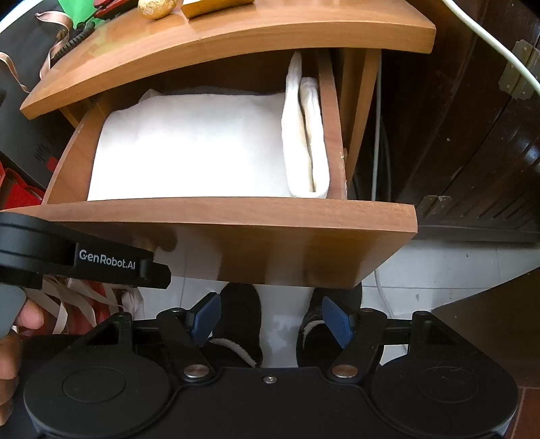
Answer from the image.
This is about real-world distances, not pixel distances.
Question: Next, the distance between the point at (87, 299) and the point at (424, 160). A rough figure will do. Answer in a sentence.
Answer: They're about 59 centimetres apart.

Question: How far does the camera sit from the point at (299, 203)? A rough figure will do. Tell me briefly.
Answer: Estimated at 11 centimetres.

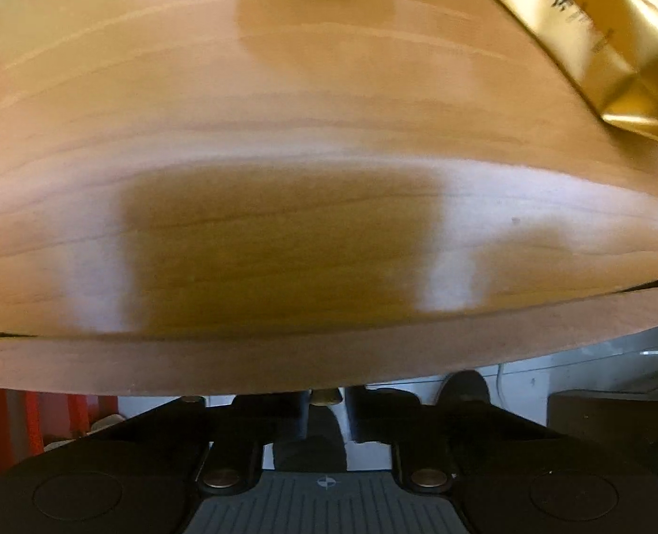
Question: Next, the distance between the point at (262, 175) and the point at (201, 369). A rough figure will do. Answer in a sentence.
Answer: They're about 4 centimetres apart.

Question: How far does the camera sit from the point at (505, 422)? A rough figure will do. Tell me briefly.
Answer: Estimated at 7 centimetres.

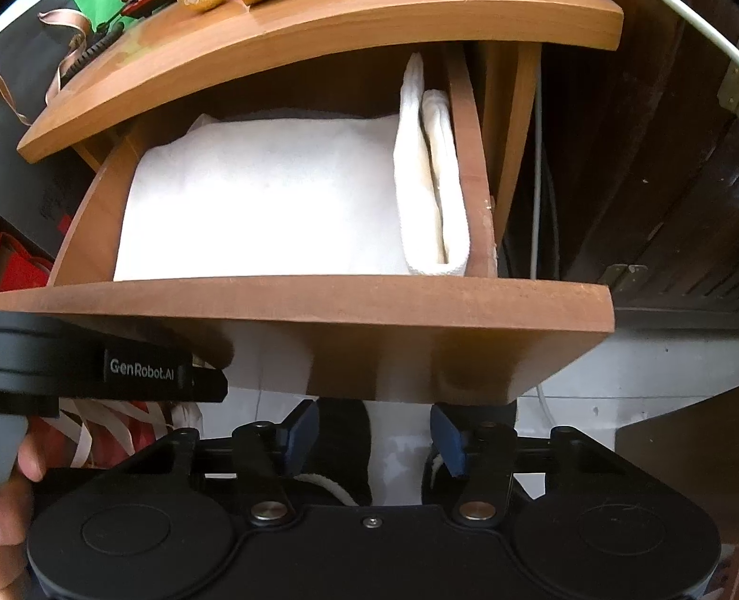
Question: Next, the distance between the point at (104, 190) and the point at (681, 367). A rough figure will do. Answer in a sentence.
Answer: They're about 83 centimetres apart.

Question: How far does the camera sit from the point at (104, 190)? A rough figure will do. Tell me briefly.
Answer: Estimated at 24 centimetres.

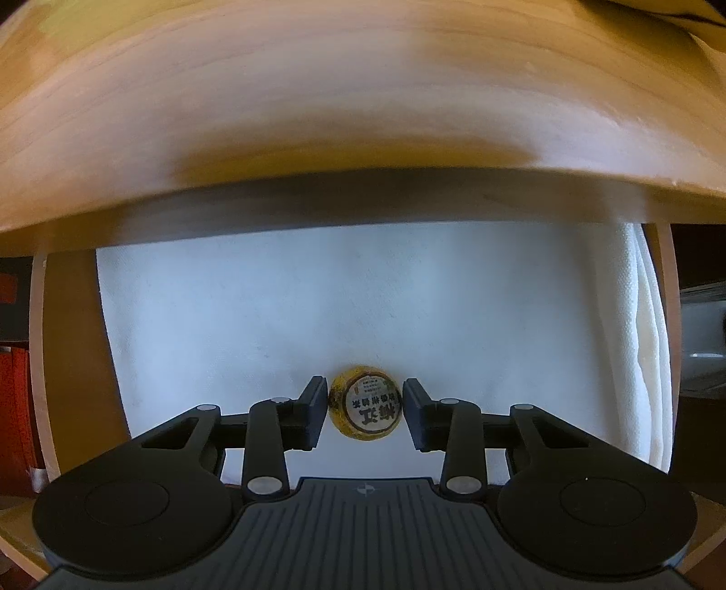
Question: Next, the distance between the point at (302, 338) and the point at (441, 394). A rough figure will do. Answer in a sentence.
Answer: They're about 7 centimetres apart.

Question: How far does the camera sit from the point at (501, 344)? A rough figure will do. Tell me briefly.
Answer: Estimated at 15 centimetres.

